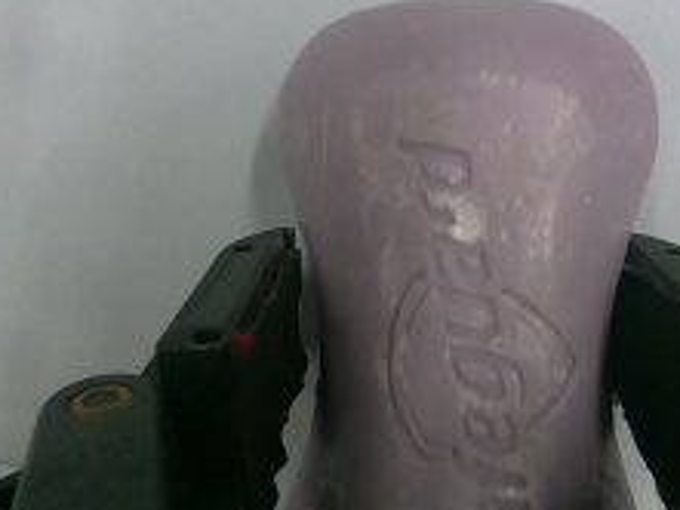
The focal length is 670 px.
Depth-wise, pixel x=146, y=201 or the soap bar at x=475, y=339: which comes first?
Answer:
The soap bar at x=475, y=339.
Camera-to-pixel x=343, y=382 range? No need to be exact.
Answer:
Approx. 3 in.
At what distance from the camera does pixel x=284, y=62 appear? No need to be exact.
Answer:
Approx. 5 in.
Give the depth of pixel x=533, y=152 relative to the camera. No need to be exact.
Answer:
Approx. 3 in.
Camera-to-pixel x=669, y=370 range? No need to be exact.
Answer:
Approx. 3 in.
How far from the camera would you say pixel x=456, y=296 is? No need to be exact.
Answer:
Approx. 3 in.
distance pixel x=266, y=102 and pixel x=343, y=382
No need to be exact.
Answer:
Approx. 2 in.
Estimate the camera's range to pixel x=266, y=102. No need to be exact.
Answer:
Approx. 5 in.
